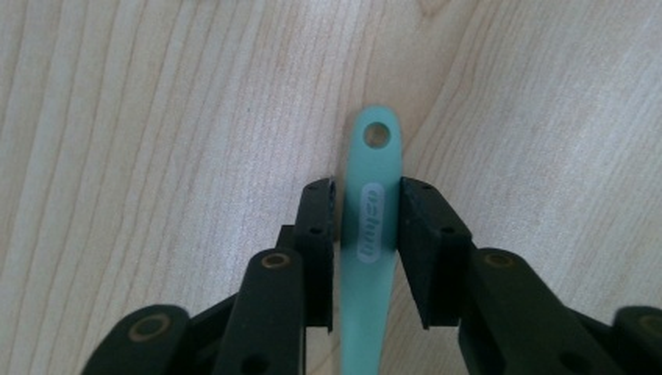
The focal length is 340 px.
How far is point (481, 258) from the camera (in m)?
0.070
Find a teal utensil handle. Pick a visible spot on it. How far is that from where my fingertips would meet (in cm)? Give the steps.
Where the fingertips would meet: at (360, 210), depth: about 11.4 cm
Teal utensil handle: at (373, 175), depth: about 9.0 cm
Forward = object depth - fingertip depth = 9.0 - 11.4 = -2.4 cm
Right of the fingertips: about 0.2 cm
Down from the fingertips: about -1.1 cm
Distance = sqrt(forward^2 + right^2 + down^2) = sqrt((-2.4)^2 + 0.2^2 + (-1.1)^2) = 2.6 cm
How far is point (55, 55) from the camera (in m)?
0.106
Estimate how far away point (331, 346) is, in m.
0.107
